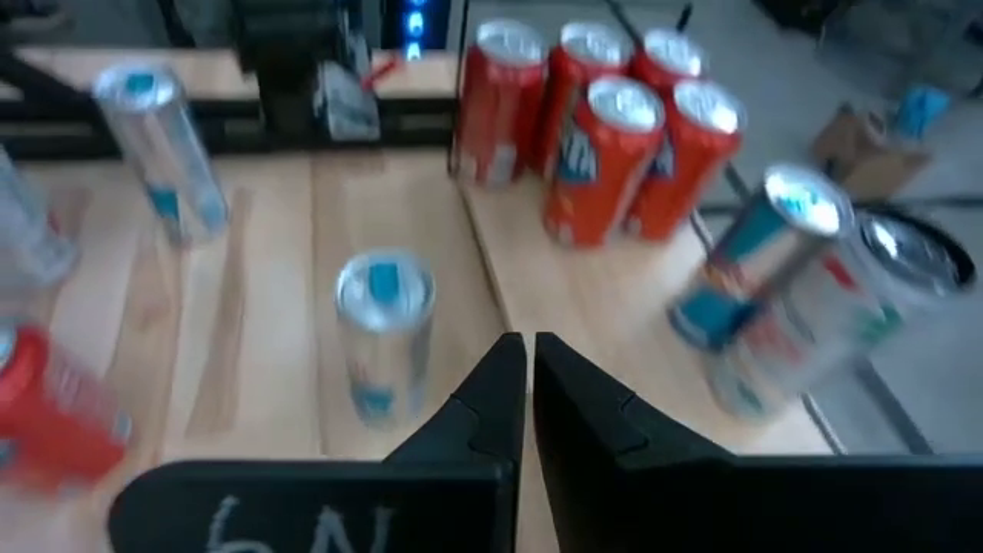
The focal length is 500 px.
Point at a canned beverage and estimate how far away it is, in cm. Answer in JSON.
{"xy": [139, 91], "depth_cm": 32.7}
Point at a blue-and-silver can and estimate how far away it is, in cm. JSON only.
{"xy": [793, 220], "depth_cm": 27.2}
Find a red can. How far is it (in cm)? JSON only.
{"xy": [592, 52], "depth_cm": 37.6}
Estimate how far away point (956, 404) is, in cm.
143.8
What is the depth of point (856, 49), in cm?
256.9
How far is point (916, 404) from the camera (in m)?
1.419
